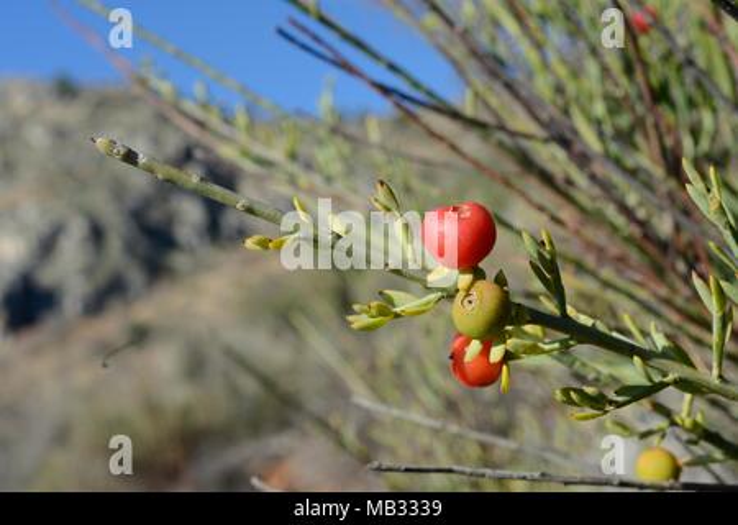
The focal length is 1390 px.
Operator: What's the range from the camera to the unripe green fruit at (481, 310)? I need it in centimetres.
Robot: 14.7 cm
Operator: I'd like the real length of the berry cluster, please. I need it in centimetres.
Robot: 2.0 cm
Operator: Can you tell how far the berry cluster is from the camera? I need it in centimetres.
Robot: 14.9 cm
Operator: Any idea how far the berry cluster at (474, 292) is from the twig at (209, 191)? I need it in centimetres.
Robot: 3.1 cm
